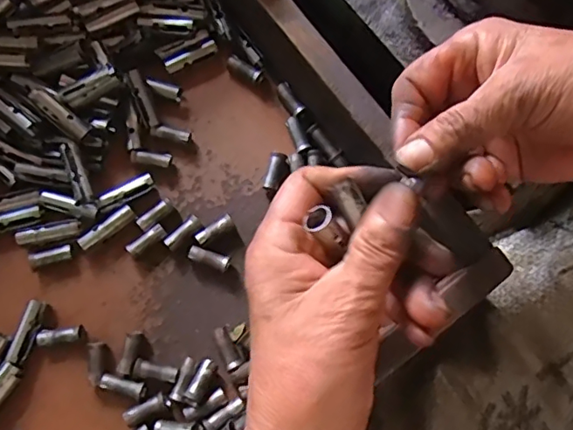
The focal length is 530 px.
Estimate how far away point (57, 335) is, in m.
0.305
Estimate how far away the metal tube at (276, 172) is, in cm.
33.9
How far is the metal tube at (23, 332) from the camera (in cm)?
31.0
